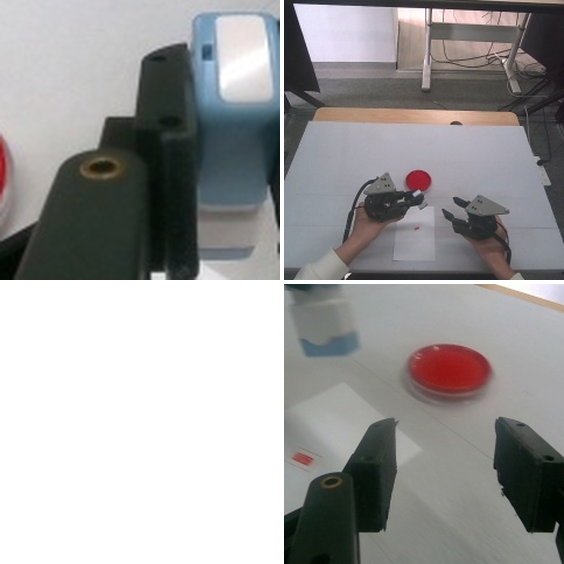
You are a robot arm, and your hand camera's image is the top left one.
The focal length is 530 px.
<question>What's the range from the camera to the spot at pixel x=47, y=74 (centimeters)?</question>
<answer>27.0</answer>
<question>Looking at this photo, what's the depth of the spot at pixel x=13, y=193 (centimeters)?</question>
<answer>21.7</answer>
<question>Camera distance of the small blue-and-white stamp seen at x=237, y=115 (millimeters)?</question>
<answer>94</answer>
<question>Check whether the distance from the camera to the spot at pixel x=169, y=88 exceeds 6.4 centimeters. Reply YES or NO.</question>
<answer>YES.</answer>
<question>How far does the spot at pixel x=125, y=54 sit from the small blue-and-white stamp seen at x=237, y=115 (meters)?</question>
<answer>0.204</answer>
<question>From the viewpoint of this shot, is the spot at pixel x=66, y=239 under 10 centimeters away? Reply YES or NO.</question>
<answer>YES.</answer>
